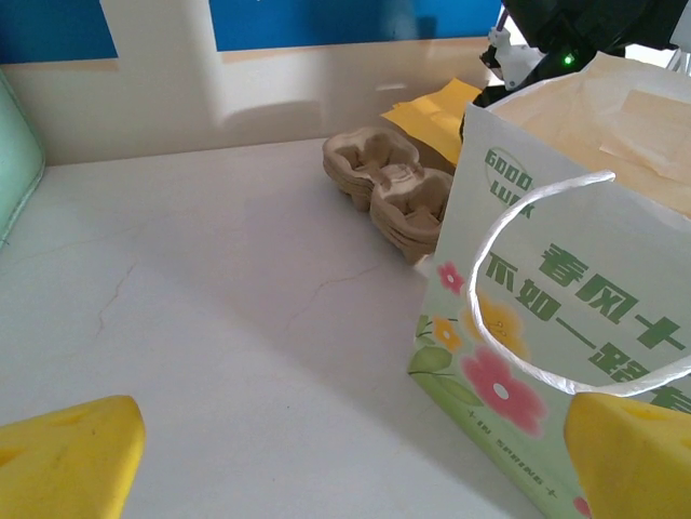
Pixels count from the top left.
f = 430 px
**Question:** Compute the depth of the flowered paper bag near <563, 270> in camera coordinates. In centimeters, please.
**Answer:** 19.5

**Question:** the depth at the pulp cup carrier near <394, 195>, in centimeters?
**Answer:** 47.9

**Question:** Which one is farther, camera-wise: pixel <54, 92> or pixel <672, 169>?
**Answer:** pixel <54, 92>

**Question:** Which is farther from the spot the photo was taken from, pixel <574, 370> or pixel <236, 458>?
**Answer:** pixel <236, 458>

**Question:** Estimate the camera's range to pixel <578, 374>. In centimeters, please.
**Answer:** 21.4

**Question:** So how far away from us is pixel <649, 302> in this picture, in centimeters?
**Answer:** 16.7

